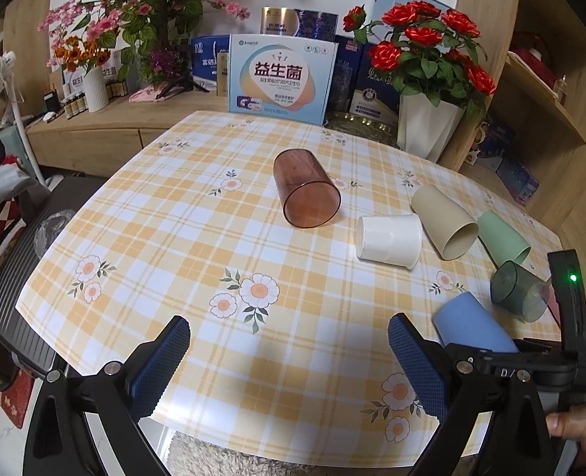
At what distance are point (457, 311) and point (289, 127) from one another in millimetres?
486

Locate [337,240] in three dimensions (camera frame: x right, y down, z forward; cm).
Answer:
(5.6, 0.3, 30.3)

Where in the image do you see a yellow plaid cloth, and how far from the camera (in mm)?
(193, 236), 277 mm

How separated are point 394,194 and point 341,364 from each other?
0.983 ft

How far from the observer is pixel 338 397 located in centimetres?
17.9

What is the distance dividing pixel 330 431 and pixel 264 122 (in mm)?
575

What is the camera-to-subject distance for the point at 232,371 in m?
0.18

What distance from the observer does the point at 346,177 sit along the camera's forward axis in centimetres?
40.5

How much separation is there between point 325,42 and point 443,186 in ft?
1.41

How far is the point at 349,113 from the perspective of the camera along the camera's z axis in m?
0.73

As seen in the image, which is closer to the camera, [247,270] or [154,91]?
[247,270]

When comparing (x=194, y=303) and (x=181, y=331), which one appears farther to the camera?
(x=194, y=303)

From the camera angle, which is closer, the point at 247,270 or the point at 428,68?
the point at 247,270

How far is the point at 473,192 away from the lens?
0.48m

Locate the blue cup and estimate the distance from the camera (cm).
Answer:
[471, 323], 18.3 cm

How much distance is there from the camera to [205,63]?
0.69 m

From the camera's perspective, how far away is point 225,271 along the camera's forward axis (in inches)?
9.90

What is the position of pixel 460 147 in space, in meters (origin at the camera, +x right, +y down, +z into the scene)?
(0.415, -0.228, 0.476)

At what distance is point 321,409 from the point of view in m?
0.17
